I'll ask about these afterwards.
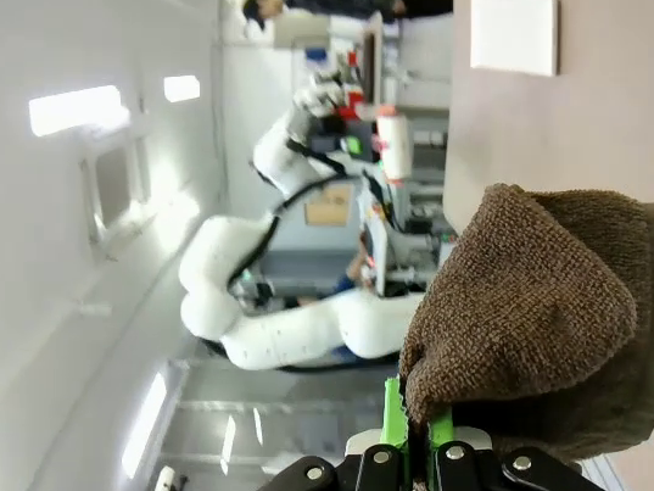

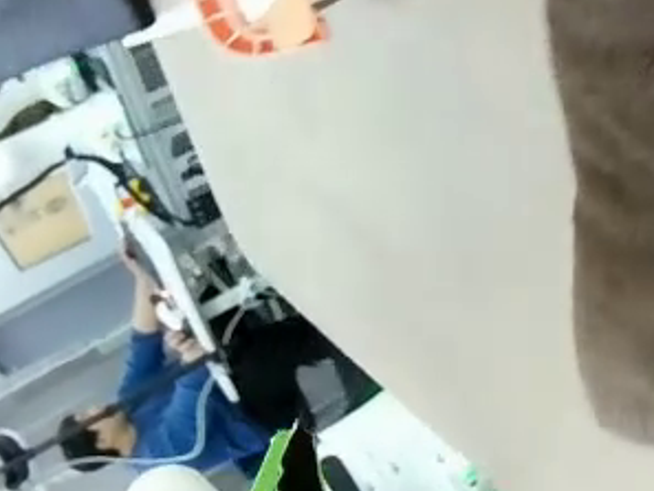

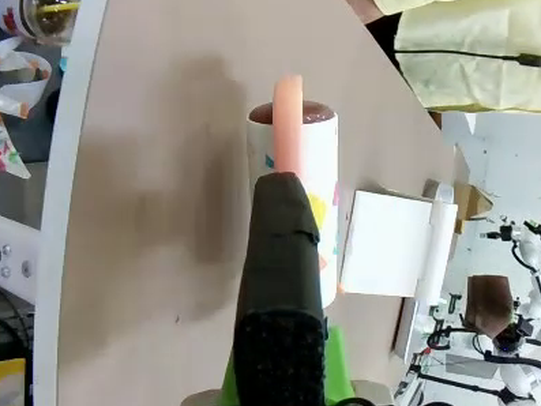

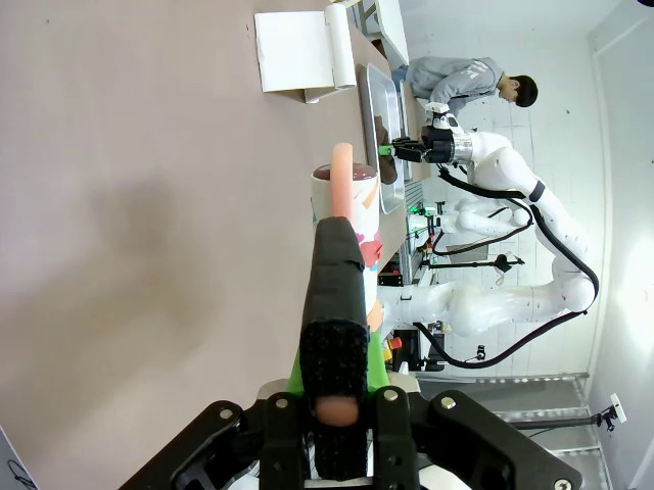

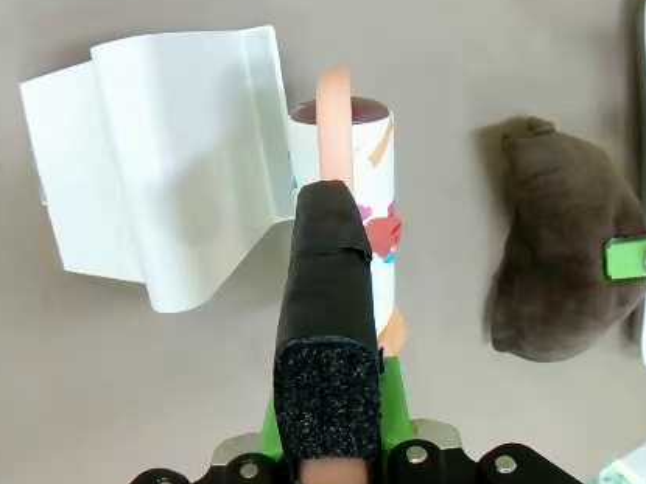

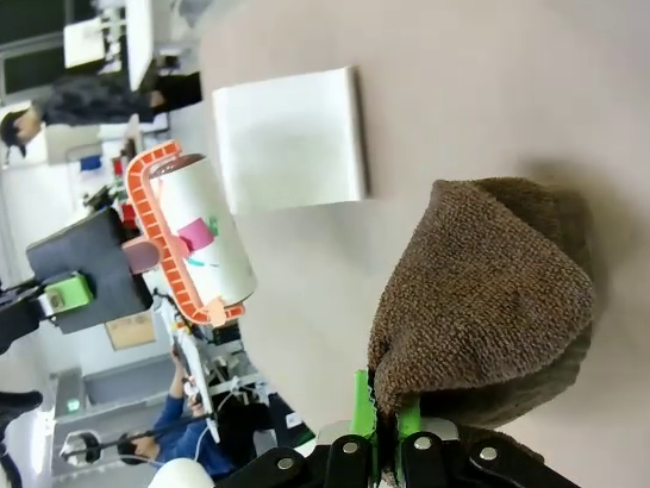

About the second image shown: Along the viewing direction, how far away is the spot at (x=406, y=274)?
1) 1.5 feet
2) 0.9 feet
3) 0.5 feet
1)
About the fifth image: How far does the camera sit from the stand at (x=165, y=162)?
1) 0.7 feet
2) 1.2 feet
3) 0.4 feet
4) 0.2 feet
1)
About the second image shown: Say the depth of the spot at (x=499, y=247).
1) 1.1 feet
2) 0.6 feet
1)
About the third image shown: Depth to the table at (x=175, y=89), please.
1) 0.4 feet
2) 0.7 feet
2)
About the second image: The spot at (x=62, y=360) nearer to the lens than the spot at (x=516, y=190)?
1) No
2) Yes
1)
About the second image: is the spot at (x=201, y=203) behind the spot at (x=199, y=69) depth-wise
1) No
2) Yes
2)
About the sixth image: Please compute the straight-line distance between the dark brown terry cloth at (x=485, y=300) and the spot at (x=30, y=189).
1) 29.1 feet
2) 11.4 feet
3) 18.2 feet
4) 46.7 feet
3)
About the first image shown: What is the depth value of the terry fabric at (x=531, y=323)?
0.3 feet.
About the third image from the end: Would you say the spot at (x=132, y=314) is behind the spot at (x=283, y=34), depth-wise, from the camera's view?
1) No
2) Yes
1)
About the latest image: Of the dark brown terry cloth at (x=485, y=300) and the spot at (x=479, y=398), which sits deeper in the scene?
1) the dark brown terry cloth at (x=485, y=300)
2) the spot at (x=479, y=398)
2)
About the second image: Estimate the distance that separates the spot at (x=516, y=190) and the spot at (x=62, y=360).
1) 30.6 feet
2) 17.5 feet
2)
